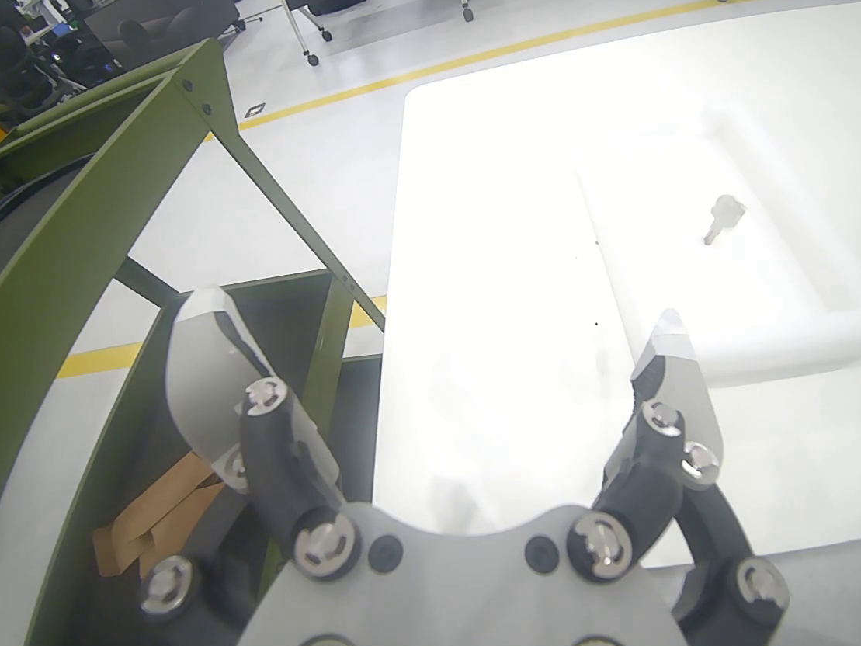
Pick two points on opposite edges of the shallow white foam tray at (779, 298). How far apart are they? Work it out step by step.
Actual size ≈ 17.7 cm
Edges: (611, 285), (827, 219)
Size in the image = √((827 − 611)² + (285 − 219)²) = 226 px
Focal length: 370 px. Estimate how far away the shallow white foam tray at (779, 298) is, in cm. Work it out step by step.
Depth = focal length × actual size ÷ size in the image = 370 × 17.7 ÷ 226 = 29.0 cm
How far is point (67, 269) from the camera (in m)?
0.232
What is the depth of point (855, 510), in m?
0.207
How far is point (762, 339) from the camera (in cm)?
24.0
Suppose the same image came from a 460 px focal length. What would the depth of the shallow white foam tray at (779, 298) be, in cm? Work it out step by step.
Depth = focal length × actual size ÷ size in the image = 460 × 17.7 ÷ 226 = 36.0 cm
